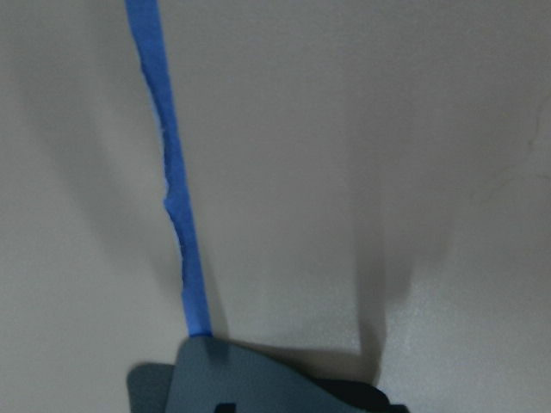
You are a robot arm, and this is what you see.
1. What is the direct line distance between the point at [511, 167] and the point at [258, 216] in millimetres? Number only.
88
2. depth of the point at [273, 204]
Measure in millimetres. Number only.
143
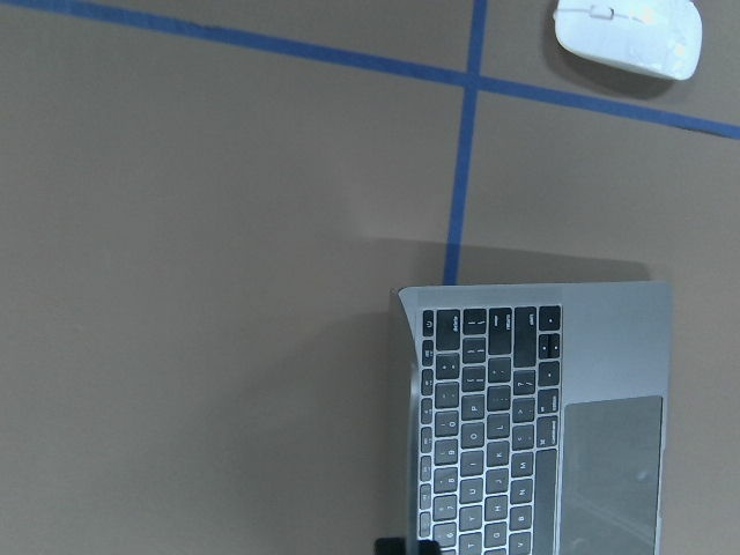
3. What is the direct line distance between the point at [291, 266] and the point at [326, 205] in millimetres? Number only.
47
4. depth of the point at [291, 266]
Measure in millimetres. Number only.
353
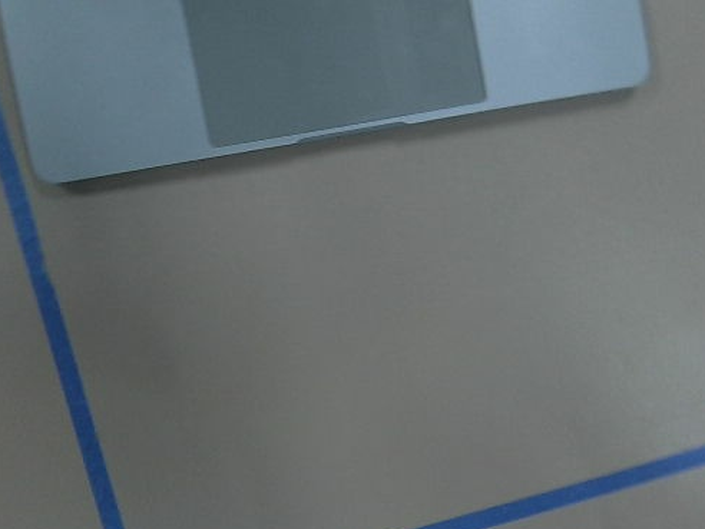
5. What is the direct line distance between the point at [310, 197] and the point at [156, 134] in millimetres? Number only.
79
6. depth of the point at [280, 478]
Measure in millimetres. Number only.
333
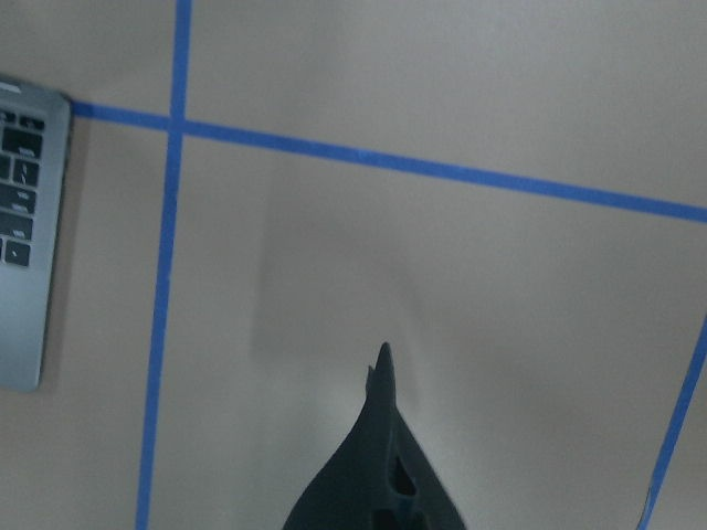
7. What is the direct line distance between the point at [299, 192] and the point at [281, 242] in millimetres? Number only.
37
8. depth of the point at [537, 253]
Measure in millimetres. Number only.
358
